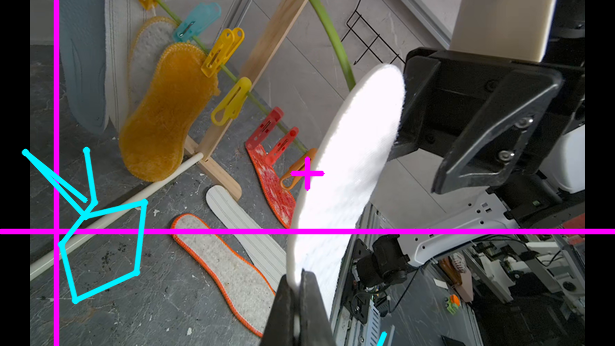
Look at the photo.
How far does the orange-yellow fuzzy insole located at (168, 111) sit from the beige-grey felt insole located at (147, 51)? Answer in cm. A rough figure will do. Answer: ~6 cm
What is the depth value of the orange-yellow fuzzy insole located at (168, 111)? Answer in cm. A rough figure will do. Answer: ~26 cm
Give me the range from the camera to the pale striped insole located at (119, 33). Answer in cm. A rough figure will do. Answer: ~23 cm
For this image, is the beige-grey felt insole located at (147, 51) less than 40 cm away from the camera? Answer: yes
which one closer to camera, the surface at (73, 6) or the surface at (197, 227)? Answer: the surface at (73, 6)
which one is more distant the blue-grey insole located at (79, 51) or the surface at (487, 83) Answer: the blue-grey insole located at (79, 51)
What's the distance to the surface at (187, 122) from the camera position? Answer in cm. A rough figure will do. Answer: ~27 cm
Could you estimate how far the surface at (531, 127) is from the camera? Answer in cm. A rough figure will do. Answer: ~13 cm
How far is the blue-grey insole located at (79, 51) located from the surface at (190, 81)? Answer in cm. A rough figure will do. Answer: ~15 cm
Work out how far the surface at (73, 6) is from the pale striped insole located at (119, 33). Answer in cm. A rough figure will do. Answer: ~5 cm
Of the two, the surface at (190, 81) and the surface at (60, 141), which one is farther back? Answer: the surface at (60, 141)
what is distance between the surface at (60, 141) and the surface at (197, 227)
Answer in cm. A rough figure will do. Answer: ~23 cm
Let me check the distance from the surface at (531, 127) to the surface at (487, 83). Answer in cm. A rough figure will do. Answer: ~3 cm
